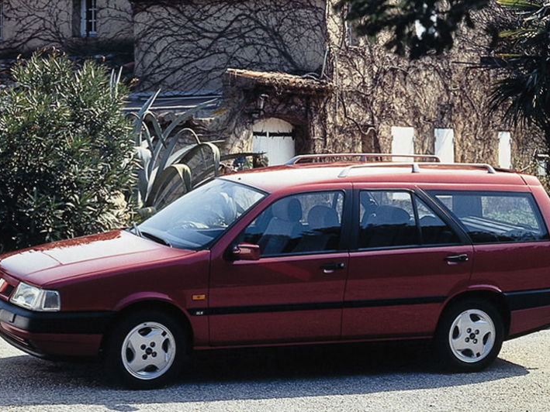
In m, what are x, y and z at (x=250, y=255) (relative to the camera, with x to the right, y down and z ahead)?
(-0.18, 0.37, 7.18)

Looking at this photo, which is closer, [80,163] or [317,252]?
[317,252]

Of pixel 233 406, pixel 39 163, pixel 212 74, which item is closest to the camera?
pixel 233 406

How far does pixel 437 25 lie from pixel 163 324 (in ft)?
9.16

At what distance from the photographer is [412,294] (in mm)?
7634

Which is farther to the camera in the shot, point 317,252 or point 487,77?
point 487,77

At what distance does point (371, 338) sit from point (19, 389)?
2642 millimetres

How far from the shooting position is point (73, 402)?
657 cm

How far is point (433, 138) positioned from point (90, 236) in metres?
16.4

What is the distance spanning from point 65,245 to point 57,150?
15.6 ft

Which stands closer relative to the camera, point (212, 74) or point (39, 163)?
point (39, 163)

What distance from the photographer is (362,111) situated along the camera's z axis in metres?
21.4

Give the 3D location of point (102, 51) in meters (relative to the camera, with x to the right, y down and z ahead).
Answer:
(-3.95, -3.53, 22.46)

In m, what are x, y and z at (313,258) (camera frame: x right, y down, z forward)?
(0.29, 0.40, 7.42)

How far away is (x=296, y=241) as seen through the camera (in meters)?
7.45

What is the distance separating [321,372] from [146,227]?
1855 millimetres

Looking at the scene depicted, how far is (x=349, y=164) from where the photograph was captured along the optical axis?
827 cm

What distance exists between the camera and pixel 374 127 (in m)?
21.8

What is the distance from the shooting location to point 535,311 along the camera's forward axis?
26.4 ft

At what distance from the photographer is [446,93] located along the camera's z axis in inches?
930

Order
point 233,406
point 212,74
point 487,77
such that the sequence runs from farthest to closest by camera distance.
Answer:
point 487,77 > point 212,74 > point 233,406

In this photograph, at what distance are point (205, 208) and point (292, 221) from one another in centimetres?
79

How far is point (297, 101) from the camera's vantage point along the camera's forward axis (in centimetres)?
1953
